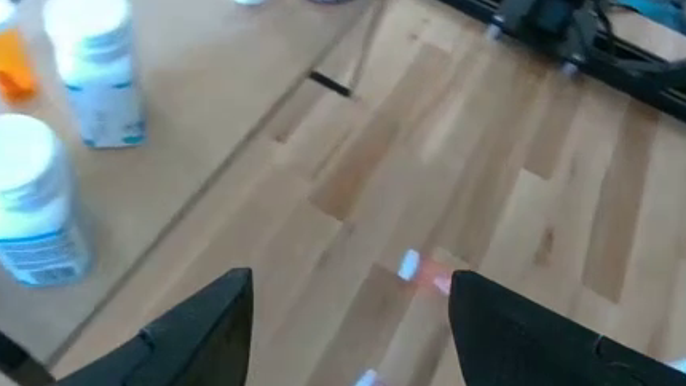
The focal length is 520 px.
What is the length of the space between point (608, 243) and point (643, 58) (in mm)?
293

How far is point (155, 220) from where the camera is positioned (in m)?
0.290

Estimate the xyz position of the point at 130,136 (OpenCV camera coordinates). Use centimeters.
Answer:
(-12.8, -3.4, 30.4)

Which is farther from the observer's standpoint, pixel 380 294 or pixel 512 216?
pixel 512 216

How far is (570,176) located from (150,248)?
0.468 meters

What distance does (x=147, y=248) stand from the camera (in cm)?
28.0

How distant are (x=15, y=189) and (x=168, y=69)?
6.90 inches

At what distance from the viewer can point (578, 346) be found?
0.240 feet

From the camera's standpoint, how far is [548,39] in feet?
2.206

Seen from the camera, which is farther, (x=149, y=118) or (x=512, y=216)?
(x=512, y=216)

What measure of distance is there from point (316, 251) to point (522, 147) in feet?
0.906

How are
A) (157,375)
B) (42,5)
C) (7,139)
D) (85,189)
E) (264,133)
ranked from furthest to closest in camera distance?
(264,133) → (42,5) → (85,189) → (7,139) → (157,375)

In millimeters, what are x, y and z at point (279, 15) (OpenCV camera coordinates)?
(-50, -138, 403)

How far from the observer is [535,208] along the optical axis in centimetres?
54.8

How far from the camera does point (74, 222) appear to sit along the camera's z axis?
23.2cm

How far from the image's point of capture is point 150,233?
0.935ft

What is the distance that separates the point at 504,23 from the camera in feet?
2.206

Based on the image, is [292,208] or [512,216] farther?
[512,216]

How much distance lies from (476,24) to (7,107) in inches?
22.35

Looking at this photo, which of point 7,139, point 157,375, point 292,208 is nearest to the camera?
point 157,375

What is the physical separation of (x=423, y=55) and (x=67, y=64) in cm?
46.4

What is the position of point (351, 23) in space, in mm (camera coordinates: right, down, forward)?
(6, -138, 423)

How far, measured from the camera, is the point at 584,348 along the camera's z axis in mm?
73
